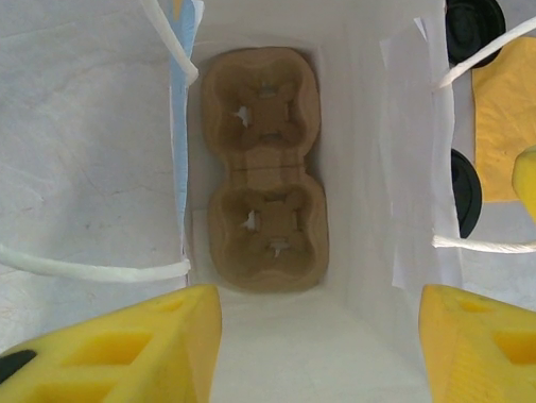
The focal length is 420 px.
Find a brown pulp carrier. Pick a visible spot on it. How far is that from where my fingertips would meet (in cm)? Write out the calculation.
Where the fingertips would meet: pixel (321, 307), depth ≈ 9.3 cm
Brown pulp carrier: pixel (262, 165), depth ≈ 36.5 cm
Ahead = object depth − fingertip depth = 36.5 − 9.3 = 27.2 cm
Right of the fingertips ≈ -4.9 cm
Down from the fingertips ≈ -2.1 cm
Total distance = √(ahead² + right² + down²) = √(27.2² + (-4.9)² + (-2.1)²) = 27.7 cm
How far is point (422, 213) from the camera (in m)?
0.20
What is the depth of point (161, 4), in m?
0.40
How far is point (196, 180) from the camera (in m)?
0.40
